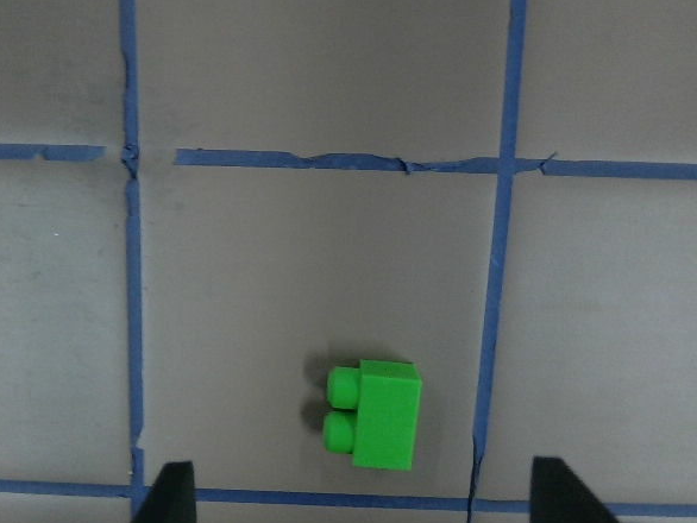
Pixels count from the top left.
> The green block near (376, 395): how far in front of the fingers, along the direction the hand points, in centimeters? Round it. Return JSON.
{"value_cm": 18}
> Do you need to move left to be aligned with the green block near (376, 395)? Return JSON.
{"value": false}
